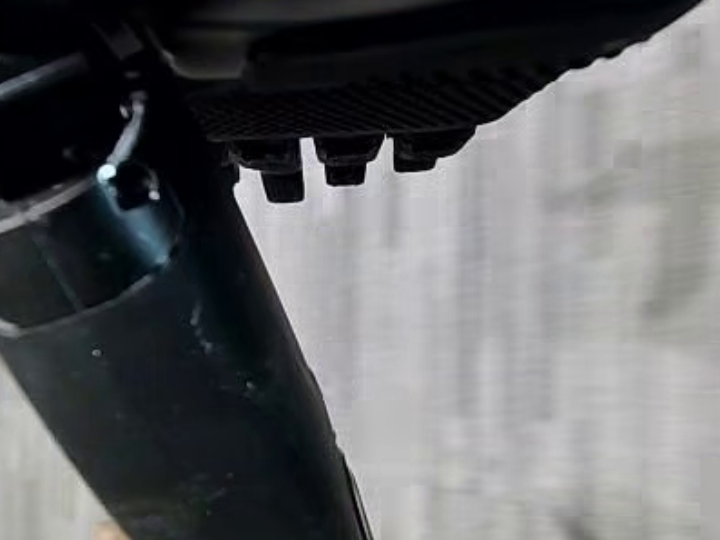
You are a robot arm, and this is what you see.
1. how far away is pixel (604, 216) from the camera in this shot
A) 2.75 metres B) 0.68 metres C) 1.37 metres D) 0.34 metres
B)
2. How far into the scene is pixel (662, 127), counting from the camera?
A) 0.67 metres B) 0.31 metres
A)
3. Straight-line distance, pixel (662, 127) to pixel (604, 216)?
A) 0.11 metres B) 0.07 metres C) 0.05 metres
A)
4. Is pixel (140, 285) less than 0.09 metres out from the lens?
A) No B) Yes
B)
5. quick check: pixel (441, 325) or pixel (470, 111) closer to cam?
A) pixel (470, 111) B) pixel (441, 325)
A)
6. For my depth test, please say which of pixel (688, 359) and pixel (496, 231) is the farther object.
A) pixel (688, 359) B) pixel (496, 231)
B)
